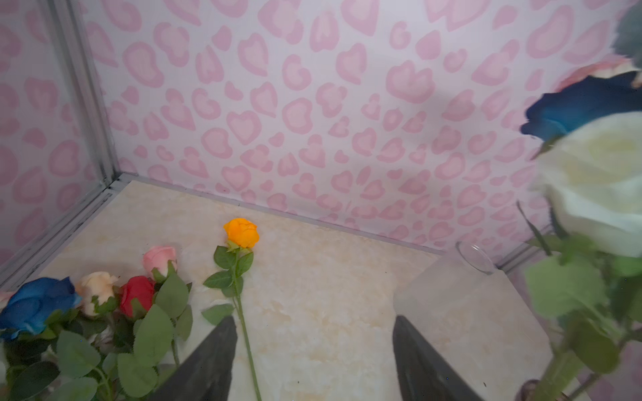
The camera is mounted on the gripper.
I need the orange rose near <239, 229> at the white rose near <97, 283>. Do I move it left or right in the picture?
Left

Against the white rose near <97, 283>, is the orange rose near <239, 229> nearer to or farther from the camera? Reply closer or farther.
Farther

